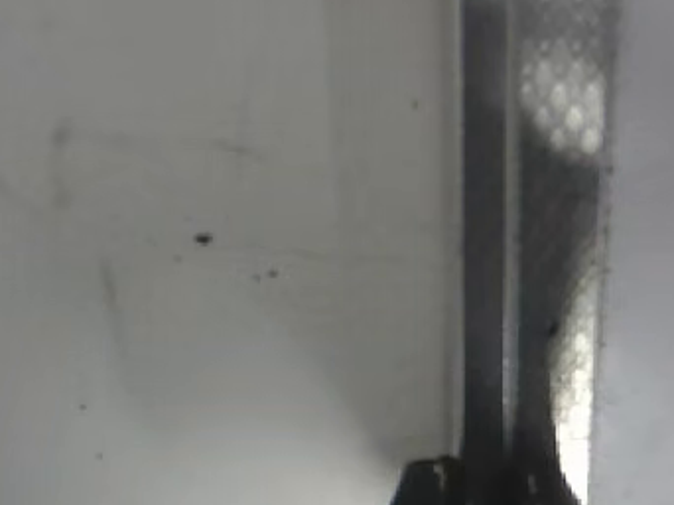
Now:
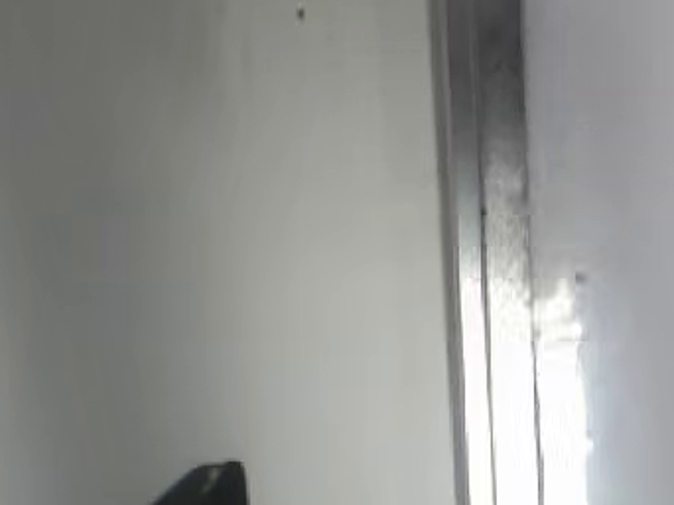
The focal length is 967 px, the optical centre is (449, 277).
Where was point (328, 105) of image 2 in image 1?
[255, 390]
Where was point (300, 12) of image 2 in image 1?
[203, 239]
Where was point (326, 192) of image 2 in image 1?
out of view
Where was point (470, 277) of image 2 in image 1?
out of view
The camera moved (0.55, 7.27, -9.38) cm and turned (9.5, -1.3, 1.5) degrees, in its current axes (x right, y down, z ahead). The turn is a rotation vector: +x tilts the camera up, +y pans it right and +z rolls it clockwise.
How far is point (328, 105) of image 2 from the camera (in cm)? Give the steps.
In image 1: (255, 390)
Lens distortion: small
Corrected for the turn = (255, 390) rotated by (-9.5, 1.3, -1.5) degrees = (277, 561)
Disparity in y = 561 - 105 = 456 px
Pixels from centre = 561 - 277 = 284 px
Depth = (focal length * move down - pixels from centre * move ahead) / disparity = (967 * 7.27 - 284 * (-9.38)) / 456 = (7030.09 - (-2663.92)) / 456 = 9694.01 / 456 = 21.3 cm
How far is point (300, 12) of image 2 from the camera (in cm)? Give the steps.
In image 1: (203, 239)
Lens distortion: small
Corrected for the turn = (203, 239) rotated by (-9.5, 1.3, -1.5) degrees = (226, 406)
Disparity in y = 406 - 12 = 394 px
Pixels from centre = 406 - 277 = 129 px
Depth = (focal length * move down - pixels from centre * move ahead) / disparity = (967 * 7.27 - 129 * (-9.38)) / 394 = (7030.09 - (-1210.02)) / 394 = 8240.11 / 394 = 20.9 cm
